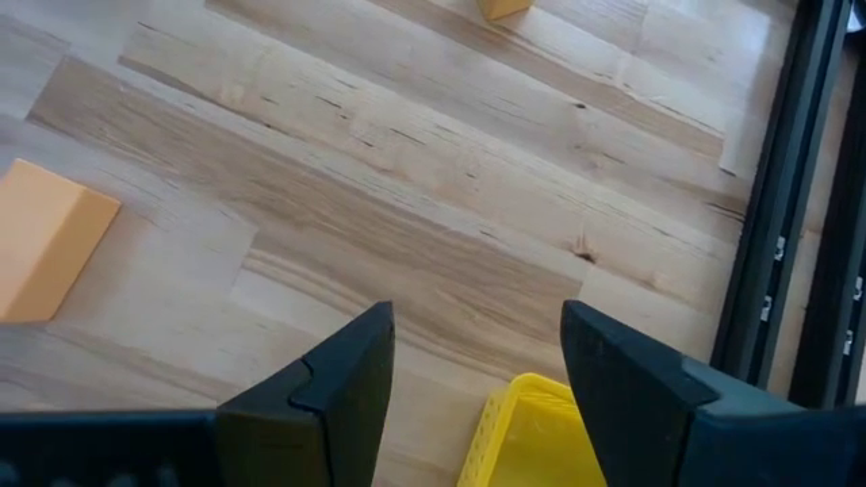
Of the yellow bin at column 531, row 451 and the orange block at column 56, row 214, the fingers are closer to the yellow bin.
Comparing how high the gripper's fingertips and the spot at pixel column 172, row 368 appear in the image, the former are higher.
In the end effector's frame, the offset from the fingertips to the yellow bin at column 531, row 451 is 1.4 inches right, 4.9 inches down and 3.1 inches forward.
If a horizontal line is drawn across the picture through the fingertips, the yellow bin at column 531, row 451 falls below it.
